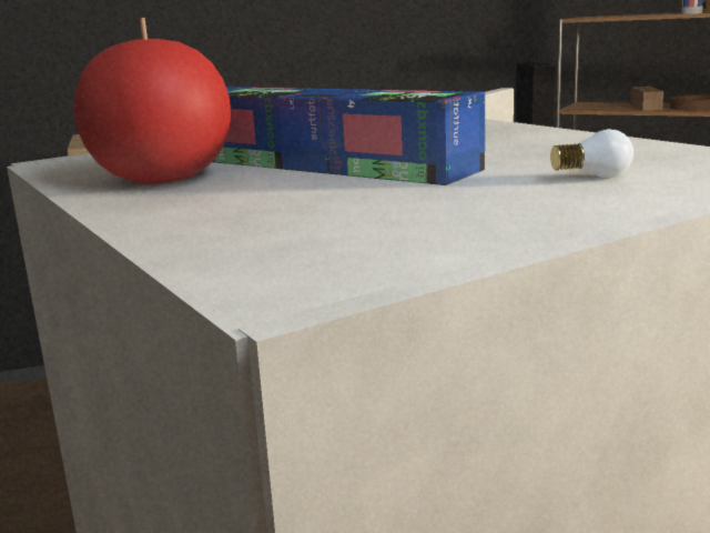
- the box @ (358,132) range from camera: 15.4 inches
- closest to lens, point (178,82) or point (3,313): Point (178,82)
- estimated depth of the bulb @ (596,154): 14.0 inches
